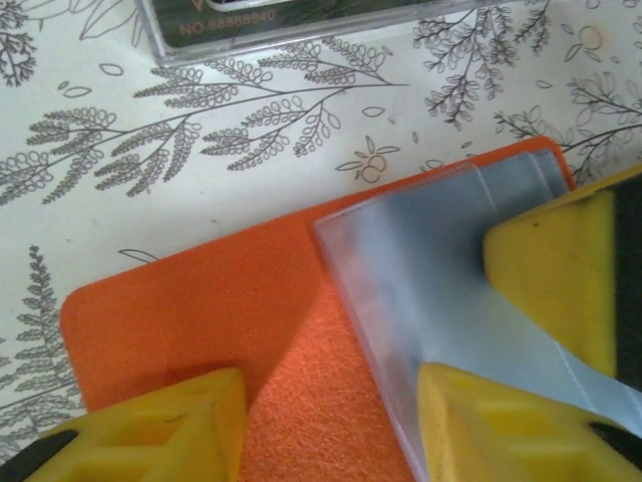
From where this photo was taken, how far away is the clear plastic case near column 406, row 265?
107 millimeters
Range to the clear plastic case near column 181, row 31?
98 millimeters
